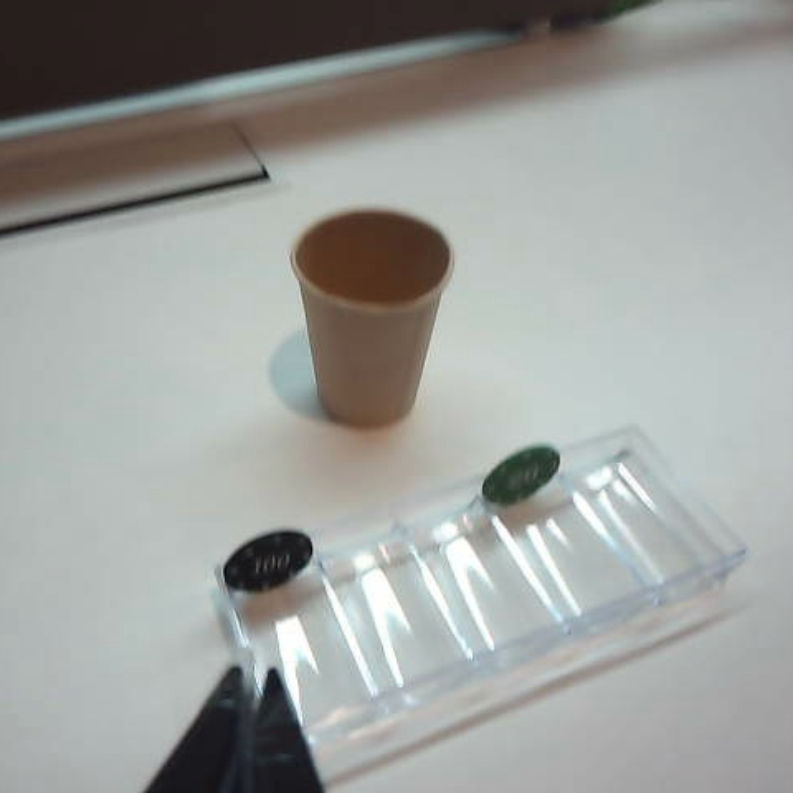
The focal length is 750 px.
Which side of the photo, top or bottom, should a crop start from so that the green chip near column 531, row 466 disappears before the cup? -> bottom
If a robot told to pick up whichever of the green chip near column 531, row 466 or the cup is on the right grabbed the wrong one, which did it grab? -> the cup
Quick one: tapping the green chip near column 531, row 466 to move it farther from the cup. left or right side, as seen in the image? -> left
